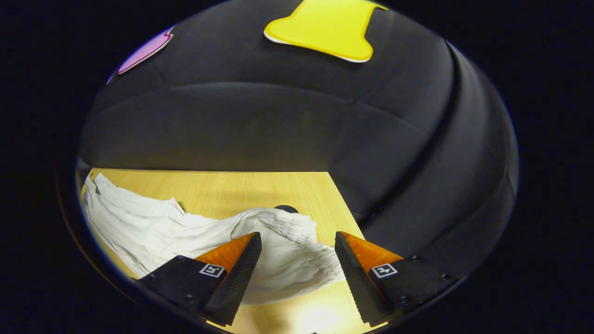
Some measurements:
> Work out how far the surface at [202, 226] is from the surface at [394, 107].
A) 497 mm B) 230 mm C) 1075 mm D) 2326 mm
A
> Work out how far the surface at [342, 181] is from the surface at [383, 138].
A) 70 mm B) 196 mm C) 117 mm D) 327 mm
B
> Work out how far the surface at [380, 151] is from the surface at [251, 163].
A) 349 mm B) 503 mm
A
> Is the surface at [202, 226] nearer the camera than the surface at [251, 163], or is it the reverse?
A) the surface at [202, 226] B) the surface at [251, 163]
A
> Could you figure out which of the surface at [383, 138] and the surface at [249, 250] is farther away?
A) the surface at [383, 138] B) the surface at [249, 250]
A
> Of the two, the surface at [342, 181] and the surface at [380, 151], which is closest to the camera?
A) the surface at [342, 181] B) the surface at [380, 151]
B
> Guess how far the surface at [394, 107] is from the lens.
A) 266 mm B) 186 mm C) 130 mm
A
